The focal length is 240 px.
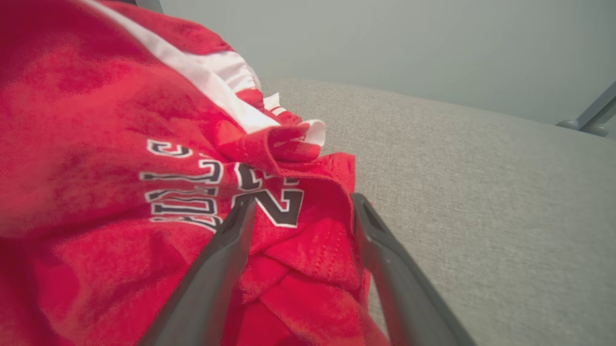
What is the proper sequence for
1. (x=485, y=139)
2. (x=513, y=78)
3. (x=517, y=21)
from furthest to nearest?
1. (x=513, y=78)
2. (x=517, y=21)
3. (x=485, y=139)

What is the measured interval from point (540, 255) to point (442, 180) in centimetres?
7.6

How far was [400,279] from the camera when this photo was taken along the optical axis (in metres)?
0.065

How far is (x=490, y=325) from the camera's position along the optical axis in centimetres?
12.0

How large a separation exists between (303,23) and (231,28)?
0.575ft

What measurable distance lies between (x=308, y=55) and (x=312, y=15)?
82mm

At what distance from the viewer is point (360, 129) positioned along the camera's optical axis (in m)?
0.225

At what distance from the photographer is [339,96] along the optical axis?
0.266 m

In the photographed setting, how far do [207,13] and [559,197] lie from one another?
26.83 inches

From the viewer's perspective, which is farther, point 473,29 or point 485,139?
point 473,29

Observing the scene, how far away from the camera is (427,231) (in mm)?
154

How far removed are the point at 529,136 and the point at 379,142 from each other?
164mm

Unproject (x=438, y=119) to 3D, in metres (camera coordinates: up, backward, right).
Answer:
(0.067, -0.244, 0.136)

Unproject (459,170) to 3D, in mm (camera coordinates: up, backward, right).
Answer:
(11, -192, 125)

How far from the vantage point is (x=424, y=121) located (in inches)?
9.45

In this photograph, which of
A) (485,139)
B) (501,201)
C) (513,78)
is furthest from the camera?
(513,78)

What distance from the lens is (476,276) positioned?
136 millimetres

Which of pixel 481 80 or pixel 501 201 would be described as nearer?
pixel 501 201

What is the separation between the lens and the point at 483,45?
437mm

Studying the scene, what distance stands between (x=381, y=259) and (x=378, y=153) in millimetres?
143

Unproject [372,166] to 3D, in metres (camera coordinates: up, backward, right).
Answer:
(0.014, -0.191, 0.052)

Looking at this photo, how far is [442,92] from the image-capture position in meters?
0.525
